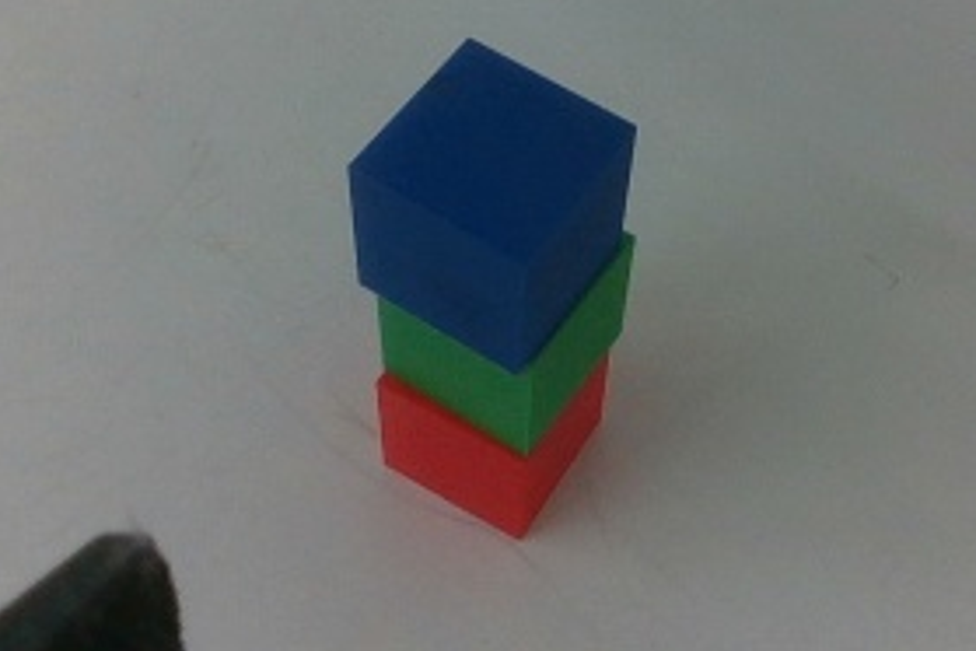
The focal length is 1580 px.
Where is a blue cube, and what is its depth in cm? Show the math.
Position in the image: (494, 166)
Edge pixels: (419, 318), (555, 85)
Size in the image = √((555 − 419)² + (318 − 85)²) = 270 px
Real size ≈ 6.8 cm
Depth = focal length × real size ÷ size in the image = 1580 × 6.8 ÷ 270 = 39.8 cm
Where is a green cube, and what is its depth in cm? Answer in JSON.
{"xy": [508, 400], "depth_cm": 41.7}
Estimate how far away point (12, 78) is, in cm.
56.8
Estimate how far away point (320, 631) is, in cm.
45.4
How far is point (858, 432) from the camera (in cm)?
50.4
